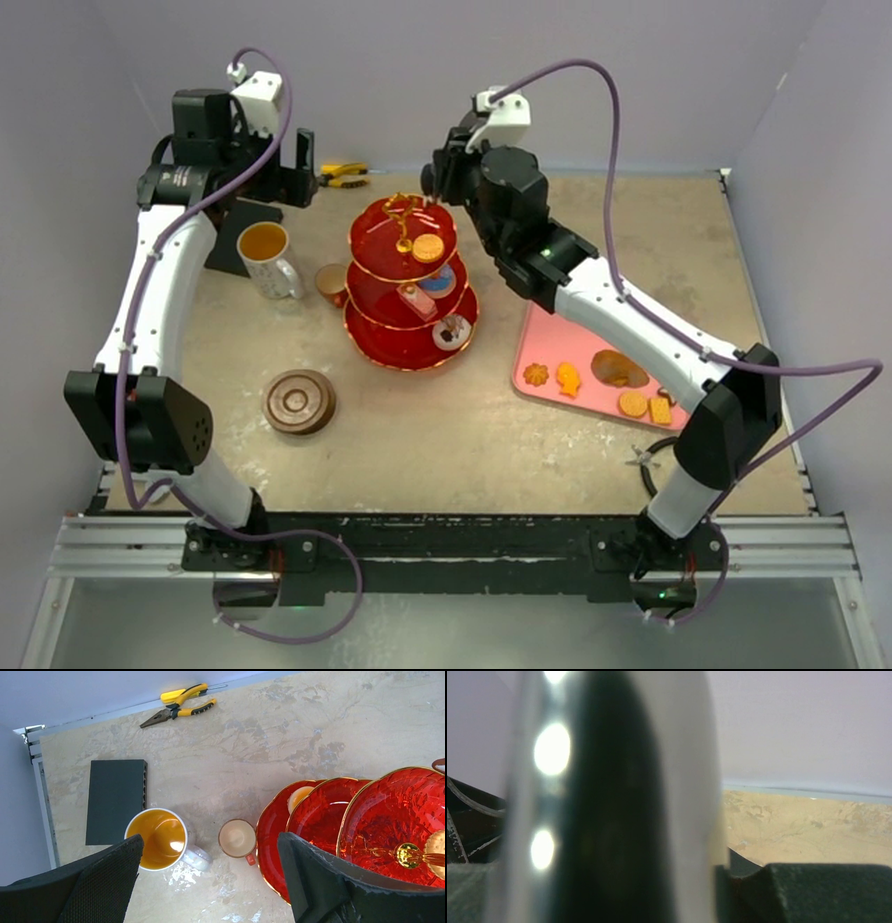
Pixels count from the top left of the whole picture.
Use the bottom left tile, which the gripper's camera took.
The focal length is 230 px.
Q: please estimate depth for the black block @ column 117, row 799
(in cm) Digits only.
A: 41
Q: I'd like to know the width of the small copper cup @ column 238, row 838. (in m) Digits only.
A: 0.07
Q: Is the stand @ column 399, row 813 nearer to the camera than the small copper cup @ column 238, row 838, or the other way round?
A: stand
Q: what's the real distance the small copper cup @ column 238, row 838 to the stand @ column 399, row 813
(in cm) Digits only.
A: 24
